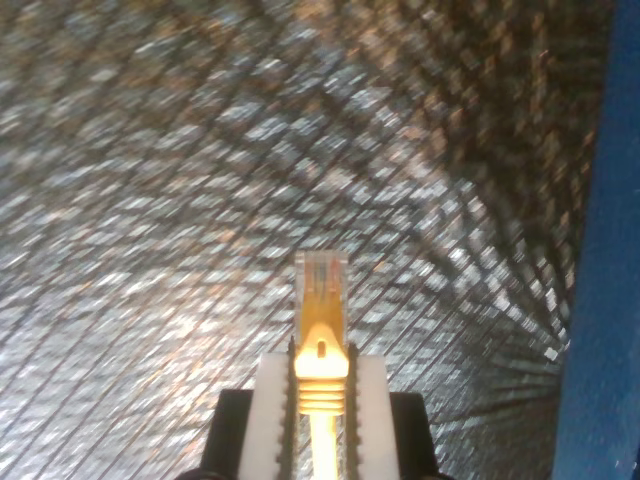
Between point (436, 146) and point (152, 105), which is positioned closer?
point (152, 105)

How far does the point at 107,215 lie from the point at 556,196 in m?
0.146

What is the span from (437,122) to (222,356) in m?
0.104

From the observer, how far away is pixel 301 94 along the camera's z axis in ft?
0.567

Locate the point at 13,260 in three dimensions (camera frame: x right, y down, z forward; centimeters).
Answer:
(-9.1, 0.7, 17.7)

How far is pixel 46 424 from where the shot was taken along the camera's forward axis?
0.203 m

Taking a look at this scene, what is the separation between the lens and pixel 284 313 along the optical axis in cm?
20.4

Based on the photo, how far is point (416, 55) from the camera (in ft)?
0.573

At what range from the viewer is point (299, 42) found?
167 millimetres

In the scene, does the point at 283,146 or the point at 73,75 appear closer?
the point at 73,75

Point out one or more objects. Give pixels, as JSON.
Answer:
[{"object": "cable", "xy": [320, 330]}, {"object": "switch", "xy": [600, 299]}]

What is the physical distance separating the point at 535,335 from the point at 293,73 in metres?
0.136

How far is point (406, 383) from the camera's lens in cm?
22.6

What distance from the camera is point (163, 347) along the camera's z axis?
0.200m

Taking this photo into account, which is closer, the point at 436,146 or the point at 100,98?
the point at 100,98

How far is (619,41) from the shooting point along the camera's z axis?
190 millimetres

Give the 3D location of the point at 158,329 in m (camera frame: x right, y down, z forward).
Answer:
(-0.054, 0.030, 0.197)

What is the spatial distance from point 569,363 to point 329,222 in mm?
119
